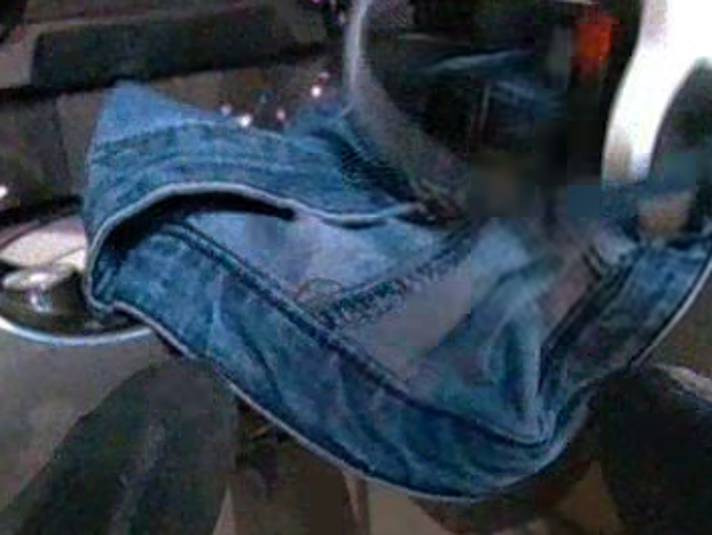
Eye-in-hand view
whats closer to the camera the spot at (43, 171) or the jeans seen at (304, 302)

jeans seen at (304, 302)

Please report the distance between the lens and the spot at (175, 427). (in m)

0.082

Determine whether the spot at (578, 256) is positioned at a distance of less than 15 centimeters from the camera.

No.

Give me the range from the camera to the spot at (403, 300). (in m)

0.256

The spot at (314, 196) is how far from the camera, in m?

0.274

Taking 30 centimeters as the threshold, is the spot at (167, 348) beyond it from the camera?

No.

